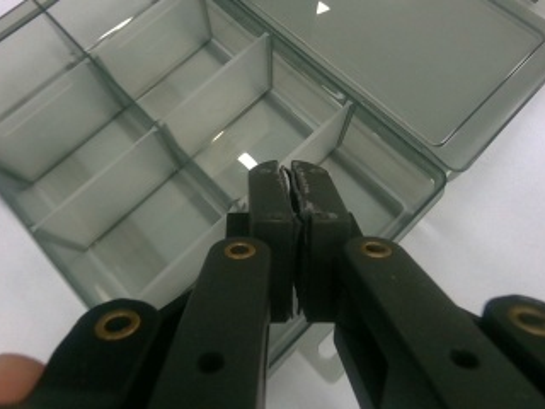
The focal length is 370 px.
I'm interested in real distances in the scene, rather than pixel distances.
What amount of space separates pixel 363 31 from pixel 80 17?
16.7 cm

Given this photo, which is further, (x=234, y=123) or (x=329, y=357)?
(x=234, y=123)

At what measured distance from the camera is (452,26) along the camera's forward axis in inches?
8.13

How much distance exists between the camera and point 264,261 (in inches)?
2.76

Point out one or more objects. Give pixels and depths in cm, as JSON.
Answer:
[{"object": "box", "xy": [154, 135], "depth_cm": 15.0}]

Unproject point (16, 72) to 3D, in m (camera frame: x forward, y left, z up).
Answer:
(0.185, 0.132, 0.068)

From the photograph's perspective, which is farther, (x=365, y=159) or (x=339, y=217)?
(x=365, y=159)

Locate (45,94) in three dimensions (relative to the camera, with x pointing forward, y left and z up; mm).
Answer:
(156, 99, 48)

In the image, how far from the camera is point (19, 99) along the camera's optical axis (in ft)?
0.662

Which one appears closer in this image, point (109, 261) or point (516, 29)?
point (109, 261)

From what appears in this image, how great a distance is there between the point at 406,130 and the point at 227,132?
9.1cm

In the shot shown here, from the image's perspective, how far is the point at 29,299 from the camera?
0.170 meters

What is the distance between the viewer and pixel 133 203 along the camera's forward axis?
0.177m

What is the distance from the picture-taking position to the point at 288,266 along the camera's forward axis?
80 millimetres

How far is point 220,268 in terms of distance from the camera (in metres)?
0.069

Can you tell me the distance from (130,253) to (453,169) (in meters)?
0.160

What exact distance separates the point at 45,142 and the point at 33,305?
0.255ft

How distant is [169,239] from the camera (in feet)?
0.578
